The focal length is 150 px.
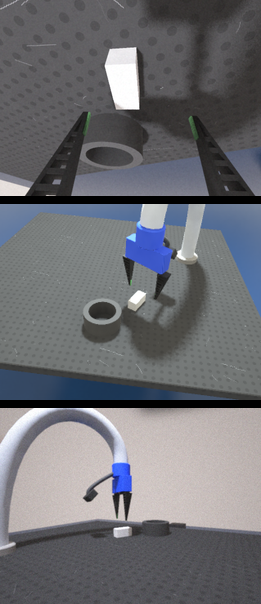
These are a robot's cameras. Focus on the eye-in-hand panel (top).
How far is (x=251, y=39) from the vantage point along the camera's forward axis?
5.45 inches

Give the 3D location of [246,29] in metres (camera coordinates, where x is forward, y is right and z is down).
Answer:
(0.133, 0.104, -0.061)

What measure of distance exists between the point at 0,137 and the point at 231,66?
432 mm

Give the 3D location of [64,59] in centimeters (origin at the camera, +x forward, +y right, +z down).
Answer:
(16.5, -7.4, -4.4)

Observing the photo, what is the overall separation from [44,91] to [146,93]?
14.0 centimetres

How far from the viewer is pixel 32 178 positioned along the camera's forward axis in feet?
1.746

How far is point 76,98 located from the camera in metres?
0.212

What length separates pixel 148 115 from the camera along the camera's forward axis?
23.0 centimetres

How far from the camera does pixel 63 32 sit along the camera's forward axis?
143mm

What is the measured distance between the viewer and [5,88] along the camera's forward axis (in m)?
0.205

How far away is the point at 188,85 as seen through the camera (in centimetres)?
18.2

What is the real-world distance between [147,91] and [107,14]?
10.0cm

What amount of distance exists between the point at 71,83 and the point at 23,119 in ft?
0.466

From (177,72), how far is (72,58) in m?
0.120

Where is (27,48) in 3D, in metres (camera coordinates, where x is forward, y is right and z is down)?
(0.158, -0.110, -0.053)

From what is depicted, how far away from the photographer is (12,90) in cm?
20.7

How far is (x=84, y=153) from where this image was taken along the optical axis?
230 millimetres

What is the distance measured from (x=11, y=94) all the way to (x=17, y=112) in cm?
4.5
